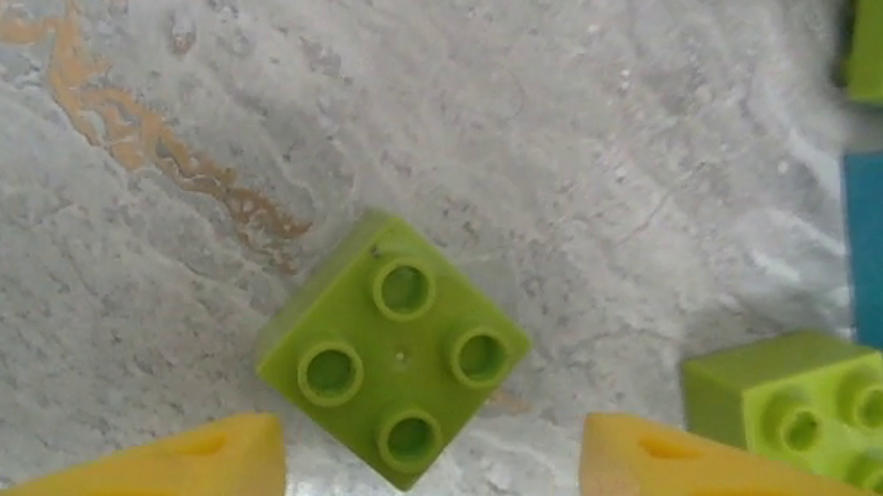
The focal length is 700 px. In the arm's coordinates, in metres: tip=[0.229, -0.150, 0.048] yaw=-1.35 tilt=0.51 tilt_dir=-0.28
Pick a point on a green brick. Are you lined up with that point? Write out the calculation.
Green brick: pixel (389, 350)
Spot straight below the gripper: (403, 416)
Offset right in the picture ≈ -0.002 m
Offset up in the picture ≈ 0.011 m
Picture right, in the arm's axes = (cos(yaw), sin(yaw)) = (cos(-1.35), sin(-1.35)) = (0.219, -0.976)
Picture up, in the arm's axes = (-sin(yaw), cos(yaw)) = (0.976, 0.219)
Move = offset right × picture right + offset up × picture up = -0.002 × (0.219, -0.976) + 0.011 × (0.976, 0.219) = (0.010, 0.004) m
Target = tip + move = (0.229, -0.150) + (0.010, 0.004) = (0.239, -0.146) m
Distance to move = √(0.010² + 0.004²) = 0.011 m
Lined up (within 0.02 m)? 0.011 < 0.02, so yes
